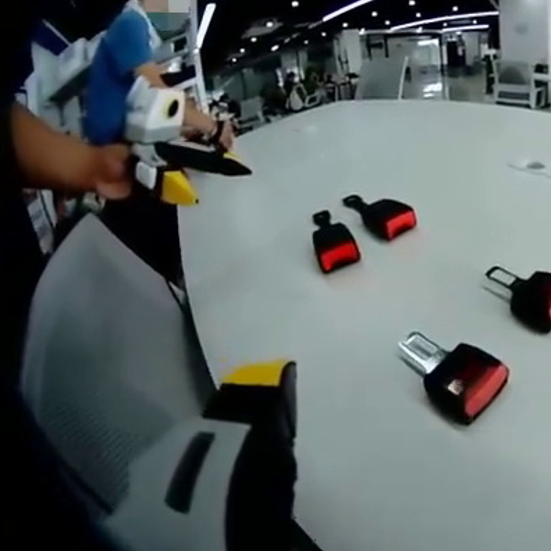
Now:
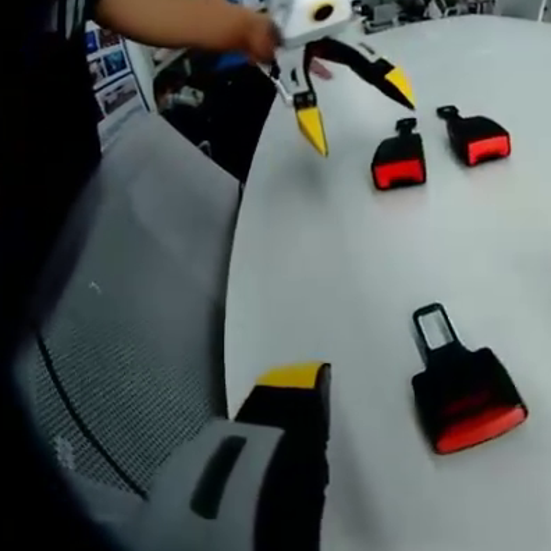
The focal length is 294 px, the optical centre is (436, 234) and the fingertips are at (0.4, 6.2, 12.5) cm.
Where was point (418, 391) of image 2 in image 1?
[427, 389]
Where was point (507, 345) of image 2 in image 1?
[470, 342]
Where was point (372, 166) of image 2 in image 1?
[316, 255]
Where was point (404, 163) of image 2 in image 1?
[341, 247]
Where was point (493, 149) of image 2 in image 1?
[403, 223]
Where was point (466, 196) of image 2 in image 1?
[396, 261]
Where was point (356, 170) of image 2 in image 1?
[299, 261]
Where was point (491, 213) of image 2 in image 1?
[419, 267]
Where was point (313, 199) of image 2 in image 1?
[269, 290]
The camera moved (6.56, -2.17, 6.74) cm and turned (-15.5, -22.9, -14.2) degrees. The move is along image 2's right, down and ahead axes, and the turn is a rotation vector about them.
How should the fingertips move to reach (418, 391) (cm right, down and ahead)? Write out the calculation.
In image 1: (427, 389)
Lens distortion: significant, but it mostly cancels in the depth
Without the rotation = (427, 389) rotated by (15.5, 22.9, 14.2) degrees = (516, 310)
Parallax in x = 516 - 418 = 98 px
Pixels from centre = 516 - 436 = 80 px
Depth = (focal length * move right - pixels from centre * move ahead) / parallax = (294 * 6.56 - 80 * 6.74) / 98 = (1928.64 - 539.2) / 98 = 1389.44 / 98 = 14.2 cm
Right of the camera: about -1.0 cm
Down from the camera: about 8.5 cm
Offset = (right, down, depth) - fingertips = (-1.0, 8.5, 14.2) - (0.4, 6.2, 12.5) = (-1.4, 2.3, 1.7) cm
Would closing now pinch that exact spot? no
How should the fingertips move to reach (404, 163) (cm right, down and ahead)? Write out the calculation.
In image 1: (341, 247)
Lens distortion: small
Without the rotation = (341, 247) rotated by (15.5, 22.9, 14.2) degrees = (470, 158)
Parallax in x = 470 - 404 = 66 px
Pixels from centre = 470 - 436 = 34 px
Depth = (focal length * move right - pixels from centre * move ahead) / parallax = (294 * 6.56 - 34 * 6.74) / 66 = (1928.64 - 229.16) / 66 = 1699.48 / 66 = 25.7 cm
Right of the camera: about -2.9 cm
Down from the camera: about -6.4 cm
Offset = (right, down, depth) - fingertips = (-2.9, -6.4, 25.7) - (0.4, 6.2, 12.5) = (-3.3, -12.6, 13.2) cm
Would closing now pinch that exact spot? no
